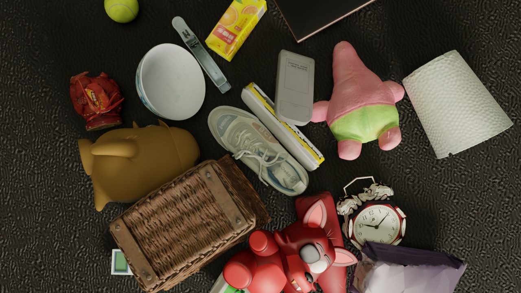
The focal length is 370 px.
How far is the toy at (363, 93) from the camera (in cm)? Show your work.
Edges: (345, 41), (346, 160)
Physical size across the line of sight ≈ 22.7 cm
Size in the image = √((346 - 345)² + (160 - 41)²) = 119 px
Distance = focal length · physical size / size in the image = 370 · 22.7 / 119 = 70.6 cm
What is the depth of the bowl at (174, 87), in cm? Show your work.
Edges: (170, 43), (170, 119)
Physical size across the line of sight ≈ 14.8 cm
Size in the image = 119 - 43 = 76 px
Distance = focal length · physical size / size in the image = 370 · 14.8 / 76 = 72.1 cm
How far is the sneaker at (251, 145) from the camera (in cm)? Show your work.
Edges: (215, 107), (301, 194)
Physical size across the line of sight ≈ 23.3 cm
Size in the image = √((301 - 215)² + (194 - 107)²) = 122 px
Distance = focal length · physical size / size in the image = 370 · 23.3 / 122 = 70.7 cm
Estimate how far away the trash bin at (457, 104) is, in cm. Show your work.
Edges: (434, 58), (477, 144)
Physical size across the line of sight ≈ 17.7 cm
Size in the image = √((477 - 434)² + (144 - 58)²) = 96 px
Distance = focal length · physical size / size in the image = 370 · 17.7 / 96 = 68.2 cm
